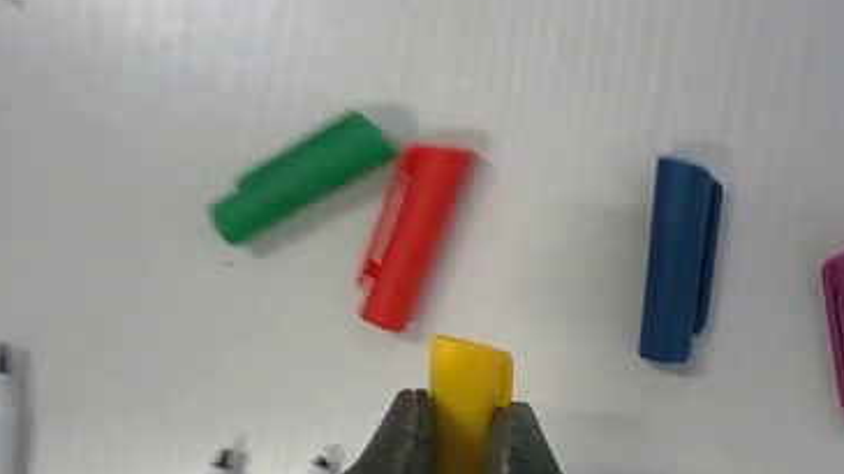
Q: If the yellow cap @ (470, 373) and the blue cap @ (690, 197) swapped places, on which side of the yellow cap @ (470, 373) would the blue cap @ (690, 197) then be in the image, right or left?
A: Left
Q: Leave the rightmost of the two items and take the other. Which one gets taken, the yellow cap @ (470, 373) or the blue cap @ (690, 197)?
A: The yellow cap
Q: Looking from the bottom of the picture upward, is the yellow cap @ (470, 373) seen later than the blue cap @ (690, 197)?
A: No
